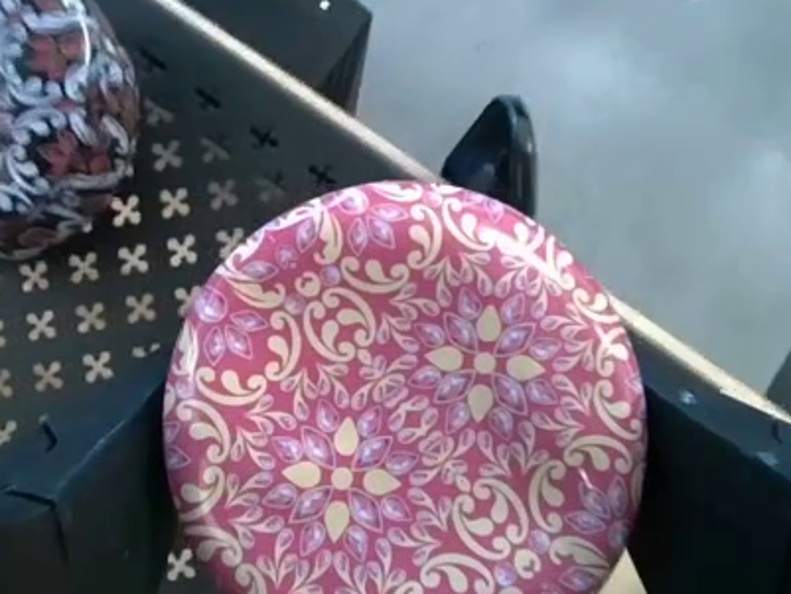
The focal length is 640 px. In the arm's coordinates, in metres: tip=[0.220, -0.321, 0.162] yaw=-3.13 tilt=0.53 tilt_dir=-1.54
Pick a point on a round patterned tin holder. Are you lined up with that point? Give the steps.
Round patterned tin holder: at (407, 401)
Spot straight below the gripper: (400, 364)
Error right in the image ≈ -0.001 m
Error up in the image ≈ -0.005 m
Image right, in the arm's axes = (cos(yaw), sin(yaw)) = (cos(-3.13), sin(-3.13)) = (-1.000, -0.012)
Image up, in the arm's axes = (-sin(yaw), cos(yaw)) = (0.012, -1.000)
Move = error right × image right + error up × image up = -0.001 × (-1.000, -0.012) + (-0.005) × (0.012, -1.000) = (0.001, 0.005) m
New position = tip + move = (0.220, -0.321) + (0.001, 0.005) = (0.221, -0.316) m
Length of the move = √(0.001² + 0.005²) = 0.005 m
Lined up (within 0.02 m)? 0.005 < 0.02, so yes
